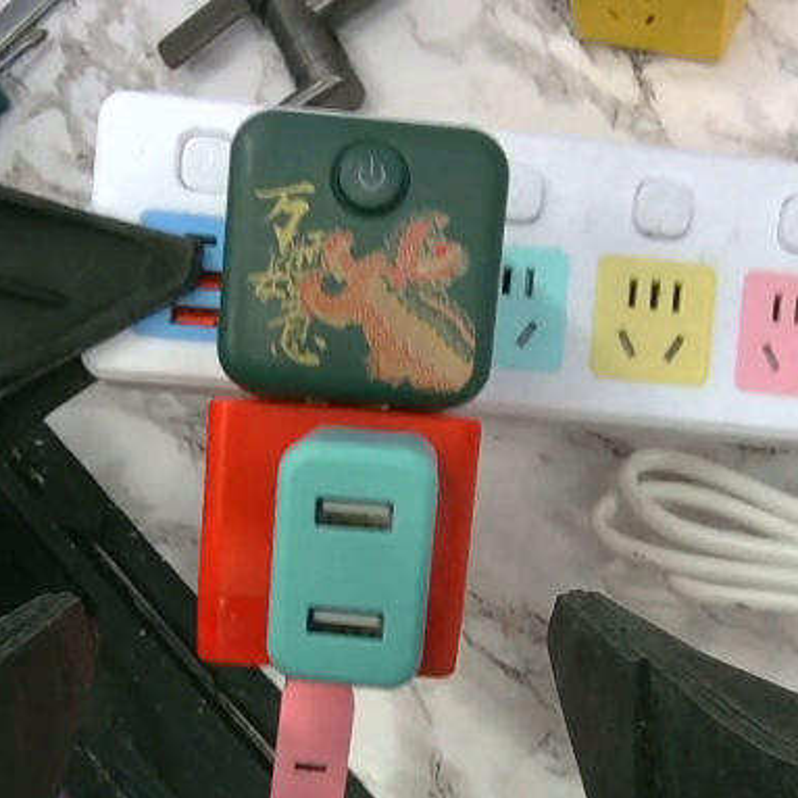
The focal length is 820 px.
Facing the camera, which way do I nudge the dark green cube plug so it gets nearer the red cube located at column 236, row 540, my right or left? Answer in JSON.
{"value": "right"}
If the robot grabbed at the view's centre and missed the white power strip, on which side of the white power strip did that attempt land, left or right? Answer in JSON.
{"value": "left"}
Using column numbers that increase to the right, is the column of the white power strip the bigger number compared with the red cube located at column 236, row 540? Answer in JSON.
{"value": "yes"}
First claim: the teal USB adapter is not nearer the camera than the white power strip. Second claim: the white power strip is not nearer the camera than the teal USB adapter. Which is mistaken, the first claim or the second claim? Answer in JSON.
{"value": "the first claim"}
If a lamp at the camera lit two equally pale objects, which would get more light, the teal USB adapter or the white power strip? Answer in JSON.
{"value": "the teal USB adapter"}
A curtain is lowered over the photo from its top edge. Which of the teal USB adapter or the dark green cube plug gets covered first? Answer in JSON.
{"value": "the dark green cube plug"}
